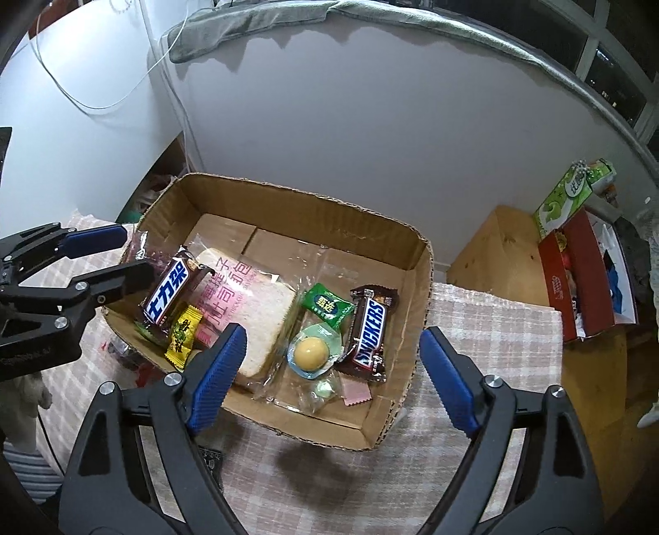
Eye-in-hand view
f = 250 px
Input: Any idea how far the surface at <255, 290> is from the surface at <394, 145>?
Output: approx. 51.6 centimeters
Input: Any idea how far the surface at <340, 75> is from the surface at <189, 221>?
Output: approx. 41.5 centimeters
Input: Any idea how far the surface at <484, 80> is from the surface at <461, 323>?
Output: approx. 47.3 centimeters
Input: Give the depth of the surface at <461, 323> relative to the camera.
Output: approx. 21.7 centimeters
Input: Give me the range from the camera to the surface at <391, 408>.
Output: approx. 13.6 centimeters
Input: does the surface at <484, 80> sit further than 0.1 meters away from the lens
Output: yes
